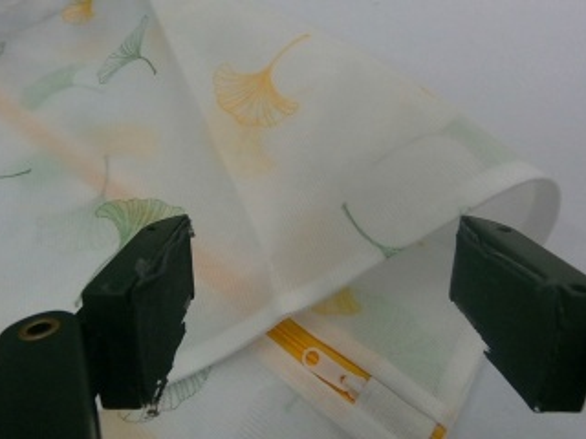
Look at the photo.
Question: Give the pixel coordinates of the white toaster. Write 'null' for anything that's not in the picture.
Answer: null

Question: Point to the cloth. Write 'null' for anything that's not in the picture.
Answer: <286, 183>

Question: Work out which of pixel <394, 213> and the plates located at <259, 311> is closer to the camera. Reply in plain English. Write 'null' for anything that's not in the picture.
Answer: null

